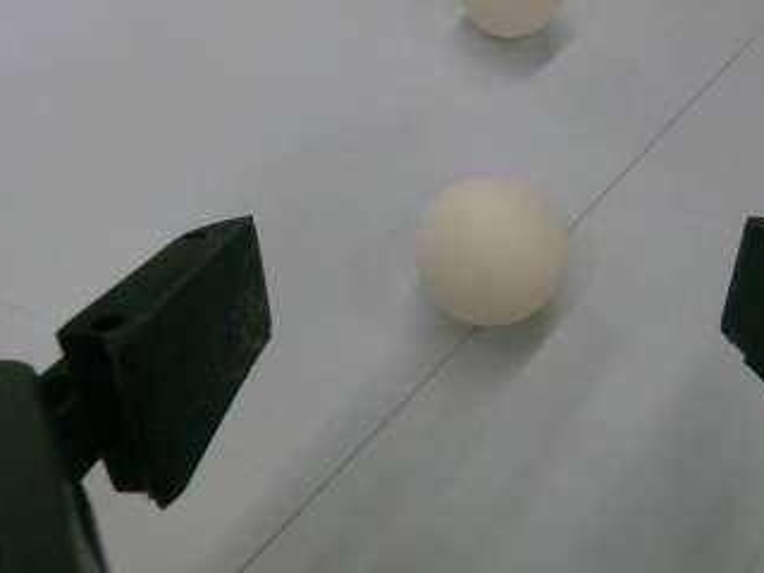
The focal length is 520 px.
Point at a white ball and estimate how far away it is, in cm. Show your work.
Pixel: (493, 232)
Endpoints: (490, 175), (490, 325)
Apparent size = 325 - 175 = 150 px
Physical size: about 3.8 cm
Distance = focal length * physical size / apparent size = 520 * 3.8 / 150 = 13.2 cm
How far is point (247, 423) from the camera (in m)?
0.138
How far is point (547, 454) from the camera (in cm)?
13.7
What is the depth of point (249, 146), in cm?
17.5
